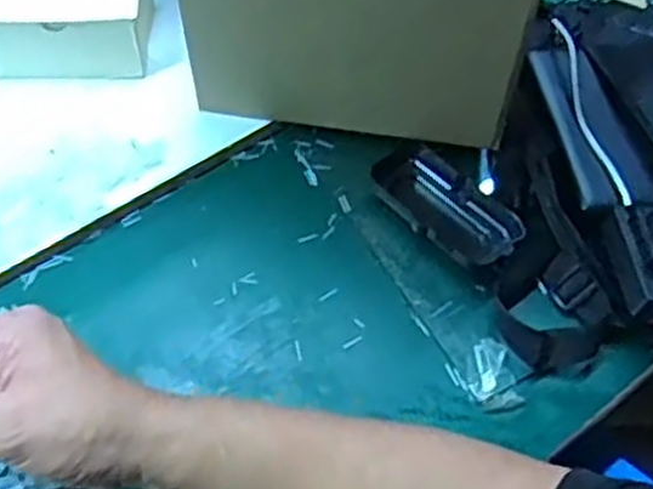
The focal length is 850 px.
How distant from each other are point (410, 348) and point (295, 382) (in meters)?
0.079

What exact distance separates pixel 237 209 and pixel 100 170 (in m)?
0.101

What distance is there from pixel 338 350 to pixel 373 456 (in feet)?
0.396

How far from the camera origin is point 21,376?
0.419 meters

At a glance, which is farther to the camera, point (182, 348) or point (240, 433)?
point (182, 348)

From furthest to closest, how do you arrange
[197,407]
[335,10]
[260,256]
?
1. [260,256]
2. [335,10]
3. [197,407]

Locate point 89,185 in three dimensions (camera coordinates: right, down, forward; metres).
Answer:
(-0.166, -0.041, 0.582)

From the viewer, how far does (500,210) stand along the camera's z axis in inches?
23.44

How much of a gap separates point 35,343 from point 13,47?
0.272 m

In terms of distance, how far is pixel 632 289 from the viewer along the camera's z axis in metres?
0.564

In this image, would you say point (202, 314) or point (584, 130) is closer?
point (202, 314)

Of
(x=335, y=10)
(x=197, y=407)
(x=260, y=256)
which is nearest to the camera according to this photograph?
(x=197, y=407)

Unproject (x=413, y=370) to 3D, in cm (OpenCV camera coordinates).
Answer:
(5.4, 7.9, 55.9)

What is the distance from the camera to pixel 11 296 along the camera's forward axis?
1.839ft

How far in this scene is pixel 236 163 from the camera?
0.634m

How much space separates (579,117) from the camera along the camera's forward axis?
2.068ft

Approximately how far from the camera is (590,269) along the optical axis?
57.3 centimetres

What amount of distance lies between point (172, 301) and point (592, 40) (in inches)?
14.92

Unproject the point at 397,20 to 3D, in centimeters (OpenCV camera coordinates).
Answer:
(4.4, -14.1, 52.7)

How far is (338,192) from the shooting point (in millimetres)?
623

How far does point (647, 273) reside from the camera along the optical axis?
0.557 meters

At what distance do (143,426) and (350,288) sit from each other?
200 millimetres

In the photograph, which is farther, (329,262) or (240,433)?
(329,262)
